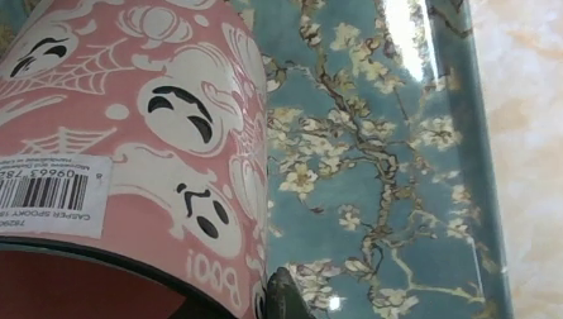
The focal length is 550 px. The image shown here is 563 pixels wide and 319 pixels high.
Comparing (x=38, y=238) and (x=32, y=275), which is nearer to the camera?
(x=38, y=238)

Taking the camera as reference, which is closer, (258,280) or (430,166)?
(258,280)

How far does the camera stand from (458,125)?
9.36 inches

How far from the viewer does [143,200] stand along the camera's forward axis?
3.86 inches

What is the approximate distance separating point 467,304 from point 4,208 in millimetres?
255

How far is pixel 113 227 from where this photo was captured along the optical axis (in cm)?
9.1

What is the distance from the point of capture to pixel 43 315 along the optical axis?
14.3 centimetres

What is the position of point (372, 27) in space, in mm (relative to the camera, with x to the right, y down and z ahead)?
(35, -51, 220)

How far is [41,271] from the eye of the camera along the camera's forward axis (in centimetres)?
14.7

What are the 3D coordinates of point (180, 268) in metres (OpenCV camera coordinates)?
(-0.018, 0.019, 0.095)

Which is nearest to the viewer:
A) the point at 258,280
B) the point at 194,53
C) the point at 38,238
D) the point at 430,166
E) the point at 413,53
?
the point at 38,238

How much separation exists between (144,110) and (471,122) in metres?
0.16

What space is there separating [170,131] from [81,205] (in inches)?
1.14

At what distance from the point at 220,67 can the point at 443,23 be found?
109mm

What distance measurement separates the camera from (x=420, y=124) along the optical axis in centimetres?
23.9

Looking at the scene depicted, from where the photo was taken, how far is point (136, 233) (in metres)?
0.09

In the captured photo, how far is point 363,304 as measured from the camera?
295 millimetres

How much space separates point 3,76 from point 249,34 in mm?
80

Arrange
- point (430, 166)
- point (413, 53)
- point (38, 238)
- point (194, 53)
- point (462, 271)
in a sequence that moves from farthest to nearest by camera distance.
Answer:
point (462, 271)
point (430, 166)
point (413, 53)
point (194, 53)
point (38, 238)

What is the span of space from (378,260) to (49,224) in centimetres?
21.4

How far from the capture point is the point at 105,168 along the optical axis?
99mm

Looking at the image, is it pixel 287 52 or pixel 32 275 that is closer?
pixel 32 275

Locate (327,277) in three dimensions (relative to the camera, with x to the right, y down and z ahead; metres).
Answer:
(0.024, 0.063, 0.288)
